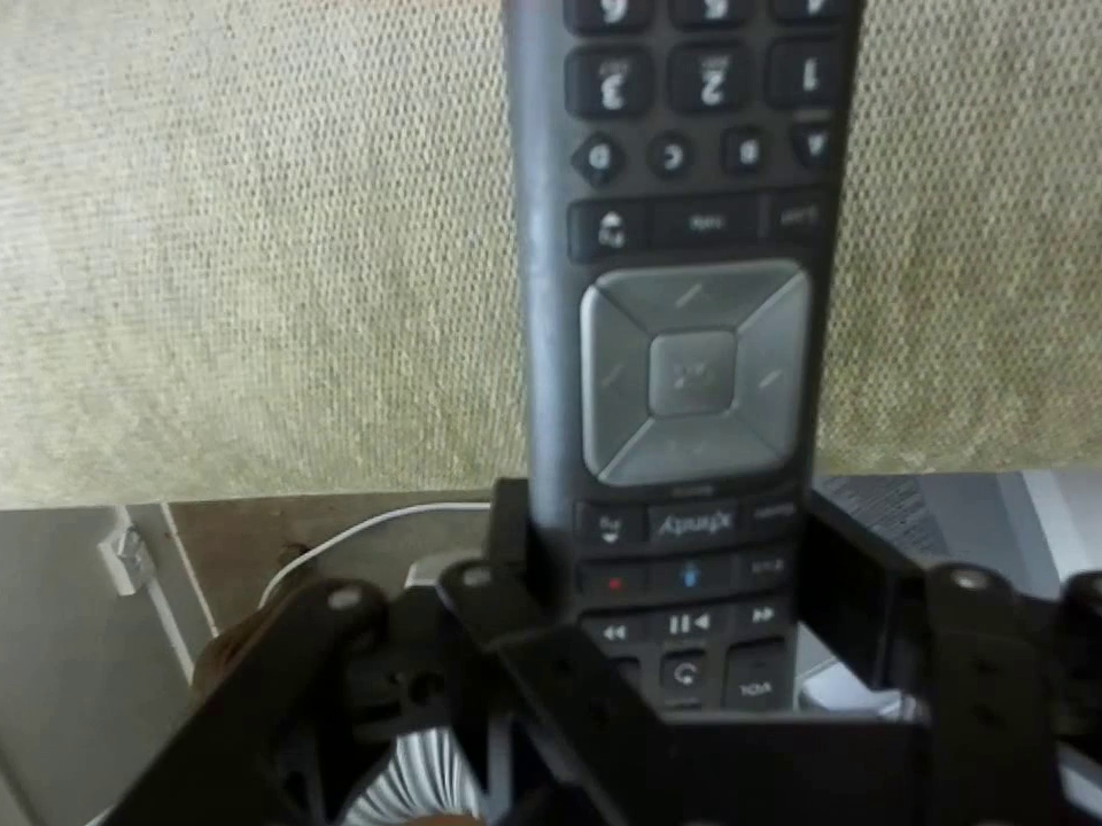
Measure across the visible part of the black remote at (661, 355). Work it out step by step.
Physical size ≈ 4.6 cm
Edges: (528, 355), (821, 355)
Size in pixels = 821 - 528 = 293 px
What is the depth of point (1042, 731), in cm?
8.7
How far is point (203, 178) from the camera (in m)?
0.293
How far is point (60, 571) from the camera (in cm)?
121.9
